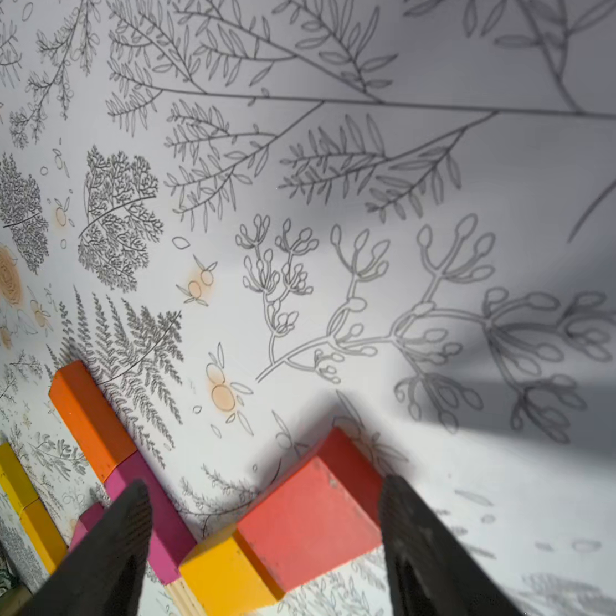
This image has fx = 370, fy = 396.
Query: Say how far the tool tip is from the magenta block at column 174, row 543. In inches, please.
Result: approx 4.9 inches
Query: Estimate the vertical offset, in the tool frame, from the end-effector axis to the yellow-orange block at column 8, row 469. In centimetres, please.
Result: Move 20.1 centimetres down.
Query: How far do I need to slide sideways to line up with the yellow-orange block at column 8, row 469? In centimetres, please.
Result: Approximately 23.2 centimetres to the left.
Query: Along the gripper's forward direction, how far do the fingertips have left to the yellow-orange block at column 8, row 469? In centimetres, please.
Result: About 16.8 centimetres, forward only.
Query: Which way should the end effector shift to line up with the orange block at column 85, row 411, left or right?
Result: The orange block at column 85, row 411? left.
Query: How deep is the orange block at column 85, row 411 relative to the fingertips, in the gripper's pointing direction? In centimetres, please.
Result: Close to 8.9 centimetres.
